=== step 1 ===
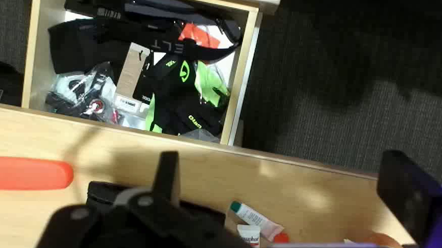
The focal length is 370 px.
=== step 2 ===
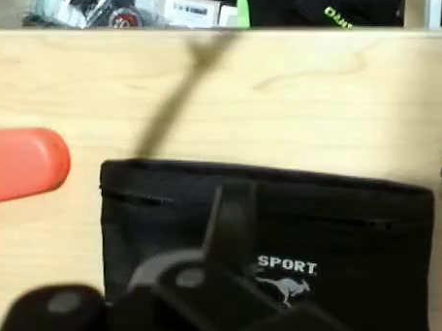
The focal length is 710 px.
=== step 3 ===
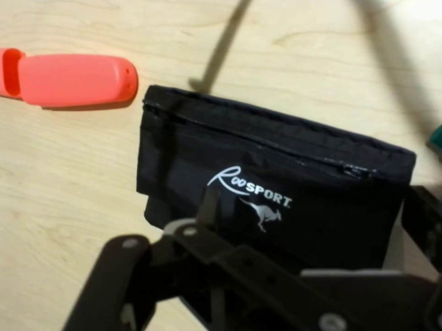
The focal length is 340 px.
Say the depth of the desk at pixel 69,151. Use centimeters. Estimated at 32.1 cm.
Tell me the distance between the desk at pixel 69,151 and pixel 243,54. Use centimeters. It comes to 19.5 cm.
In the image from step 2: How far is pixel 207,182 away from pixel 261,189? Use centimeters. Best guess: 2.8 cm.
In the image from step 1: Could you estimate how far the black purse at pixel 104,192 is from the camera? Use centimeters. The black purse at pixel 104,192 sits about 43.4 cm away.
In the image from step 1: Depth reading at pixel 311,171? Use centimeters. Around 43.5 cm.
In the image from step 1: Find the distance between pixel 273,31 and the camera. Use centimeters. I'd estimate 119.1 cm.
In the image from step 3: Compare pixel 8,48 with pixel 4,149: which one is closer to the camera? That would be pixel 8,48.
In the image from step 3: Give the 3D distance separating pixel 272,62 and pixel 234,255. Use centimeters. roughly 14.2 cm
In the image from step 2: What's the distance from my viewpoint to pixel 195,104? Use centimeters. I'd estimate 36.9 cm.
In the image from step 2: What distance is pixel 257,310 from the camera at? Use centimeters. Pixel 257,310 sits about 10.7 cm away.
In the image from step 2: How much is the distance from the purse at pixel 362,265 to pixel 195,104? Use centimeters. Roughly 11.8 cm in a straight line.
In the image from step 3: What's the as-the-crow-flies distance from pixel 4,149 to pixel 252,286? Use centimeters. It's about 37.9 cm.
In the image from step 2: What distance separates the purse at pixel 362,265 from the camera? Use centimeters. 33.7 cm.
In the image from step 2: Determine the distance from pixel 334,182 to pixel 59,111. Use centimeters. Just about 15.5 cm.
